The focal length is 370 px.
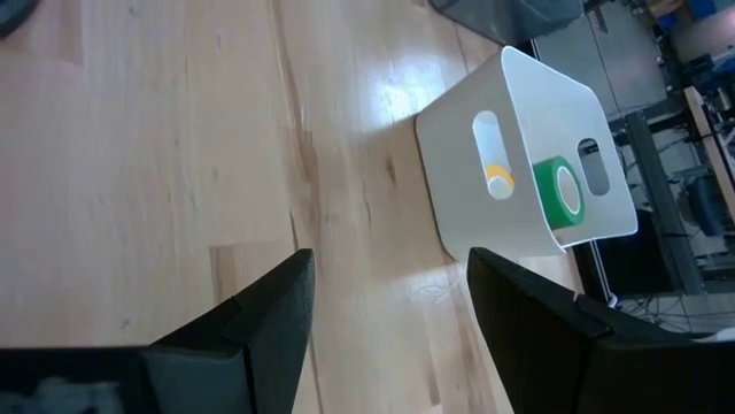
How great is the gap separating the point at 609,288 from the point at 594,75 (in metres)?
3.479

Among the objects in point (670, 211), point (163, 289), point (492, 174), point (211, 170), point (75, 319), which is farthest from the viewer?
point (670, 211)

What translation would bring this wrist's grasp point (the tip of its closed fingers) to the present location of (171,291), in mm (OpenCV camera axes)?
(-91, 17, 45)

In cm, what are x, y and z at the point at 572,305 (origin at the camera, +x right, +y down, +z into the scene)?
(3.9, 1.8, 7.0)

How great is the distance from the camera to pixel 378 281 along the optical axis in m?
0.229

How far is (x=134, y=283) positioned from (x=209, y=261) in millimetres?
30

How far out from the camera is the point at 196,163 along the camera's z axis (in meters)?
0.175

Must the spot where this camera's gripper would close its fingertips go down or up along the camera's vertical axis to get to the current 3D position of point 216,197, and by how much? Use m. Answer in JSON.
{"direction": "up", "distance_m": 0.023}

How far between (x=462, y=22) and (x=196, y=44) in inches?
11.53

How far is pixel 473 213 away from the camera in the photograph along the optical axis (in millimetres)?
249

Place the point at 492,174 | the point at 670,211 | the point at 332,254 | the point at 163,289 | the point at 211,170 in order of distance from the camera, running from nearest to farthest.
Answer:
the point at 163,289
the point at 211,170
the point at 332,254
the point at 492,174
the point at 670,211

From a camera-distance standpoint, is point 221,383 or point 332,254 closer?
point 221,383

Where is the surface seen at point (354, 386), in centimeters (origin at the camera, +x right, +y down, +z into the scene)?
(-0.6, 9.6, 19.9)

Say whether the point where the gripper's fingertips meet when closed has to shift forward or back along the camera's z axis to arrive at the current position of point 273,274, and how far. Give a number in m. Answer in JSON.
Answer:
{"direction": "back", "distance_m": 0.023}

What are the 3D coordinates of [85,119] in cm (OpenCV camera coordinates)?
(-11.3, -3.6, 15.0)

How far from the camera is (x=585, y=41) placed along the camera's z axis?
3.287 m

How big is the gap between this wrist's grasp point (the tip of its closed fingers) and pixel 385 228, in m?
0.135

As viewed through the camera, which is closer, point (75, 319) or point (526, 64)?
point (75, 319)

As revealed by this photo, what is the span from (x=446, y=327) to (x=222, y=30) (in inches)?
9.06

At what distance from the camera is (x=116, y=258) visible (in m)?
0.145

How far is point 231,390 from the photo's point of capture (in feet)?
0.170

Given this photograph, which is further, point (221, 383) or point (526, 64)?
point (526, 64)

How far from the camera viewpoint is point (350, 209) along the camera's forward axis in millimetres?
229

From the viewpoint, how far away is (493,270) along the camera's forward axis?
3.56 inches

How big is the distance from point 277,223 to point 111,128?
83 millimetres

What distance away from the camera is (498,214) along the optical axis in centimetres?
23.4

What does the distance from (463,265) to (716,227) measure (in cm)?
301.8
